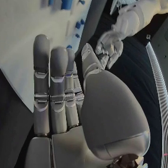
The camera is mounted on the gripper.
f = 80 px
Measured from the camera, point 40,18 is 127 mm away.
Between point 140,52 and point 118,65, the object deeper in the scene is point 140,52.
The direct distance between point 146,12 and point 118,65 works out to 1045 mm.
